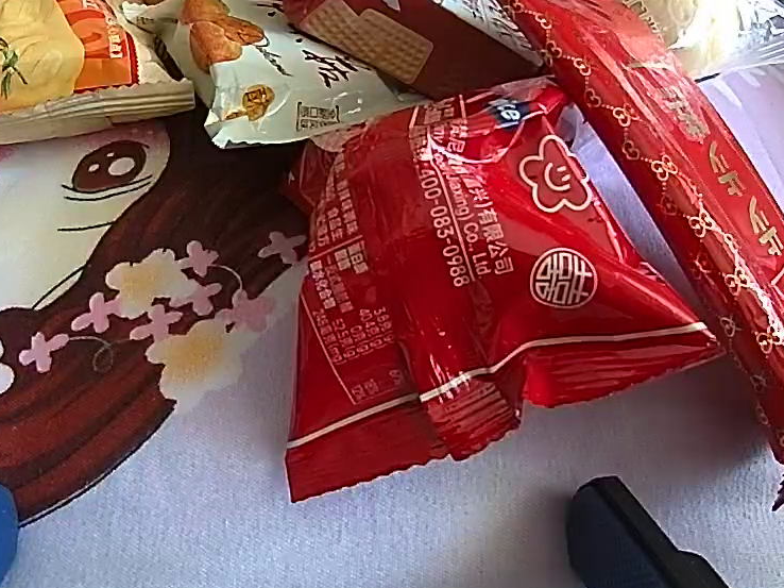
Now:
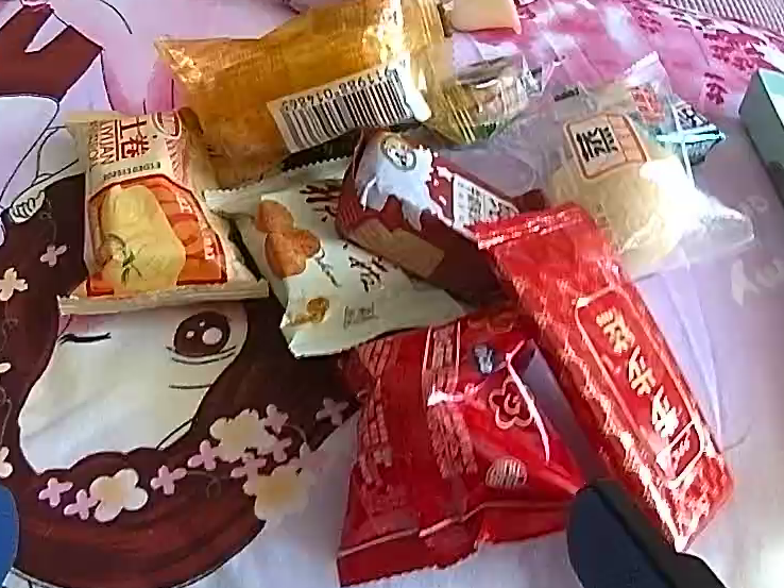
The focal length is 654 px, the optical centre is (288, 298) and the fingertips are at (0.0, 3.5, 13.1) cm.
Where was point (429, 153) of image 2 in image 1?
out of view
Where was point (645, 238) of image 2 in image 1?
[693, 34]
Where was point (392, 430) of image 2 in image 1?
[365, 216]
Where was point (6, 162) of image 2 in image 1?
out of view
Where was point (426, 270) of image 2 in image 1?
[410, 72]
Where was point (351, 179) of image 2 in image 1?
out of view
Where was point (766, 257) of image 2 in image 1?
out of view
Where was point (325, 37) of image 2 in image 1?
out of view
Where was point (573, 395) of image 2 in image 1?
[641, 176]
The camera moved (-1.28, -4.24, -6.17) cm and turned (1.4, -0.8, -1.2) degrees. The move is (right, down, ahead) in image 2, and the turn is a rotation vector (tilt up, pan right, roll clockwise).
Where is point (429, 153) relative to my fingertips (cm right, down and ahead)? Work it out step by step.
Match in image 1: out of view, so can't triangulate
Depth by eye ~ 22.4 cm
Right of the camera ~ 5.0 cm
Down from the camera ~ -5.1 cm
Offset = (right, down, depth) - fingertips = (5.0, -5.1, 22.4) - (0.0, 3.5, 13.1) = (5.0, -8.6, 9.3) cm
Is that point where the fingertips would close? no
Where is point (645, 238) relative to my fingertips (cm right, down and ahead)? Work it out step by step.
Match in image 1: (693, 34)
Lens distortion: too large to triangulate
Depth by eye ~ 19.6 cm
Right of the camera ~ 12.0 cm
Down from the camera ~ -2.0 cm
Offset = (right, down, depth) - fingertips = (12.0, -2.0, 19.6) - (0.0, 3.5, 13.1) = (12.0, -5.5, 6.5) cm
Is that point where the fingertips would close? no
